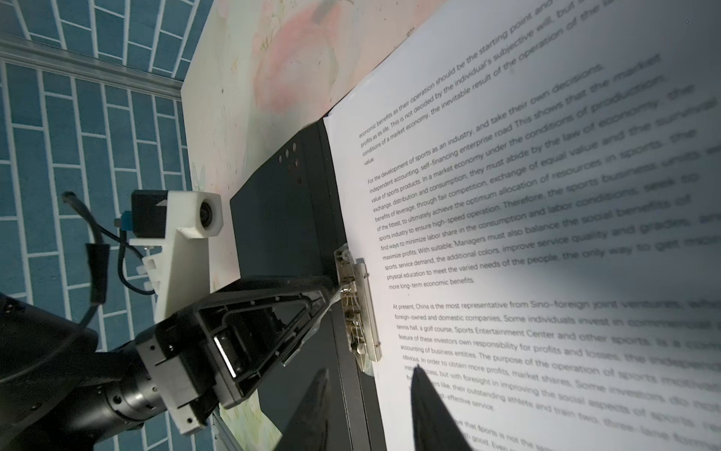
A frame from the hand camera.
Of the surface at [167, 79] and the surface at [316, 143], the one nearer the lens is the surface at [316, 143].
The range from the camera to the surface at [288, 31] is 24.4 centimeters.
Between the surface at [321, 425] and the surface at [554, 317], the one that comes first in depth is the surface at [321, 425].
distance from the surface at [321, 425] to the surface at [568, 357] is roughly 10.8 centimeters
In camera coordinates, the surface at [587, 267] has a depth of 10.4 centimeters.
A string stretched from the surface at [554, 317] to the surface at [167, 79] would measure 80.9 centimeters.
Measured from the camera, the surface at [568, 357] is 11.1 centimeters away.
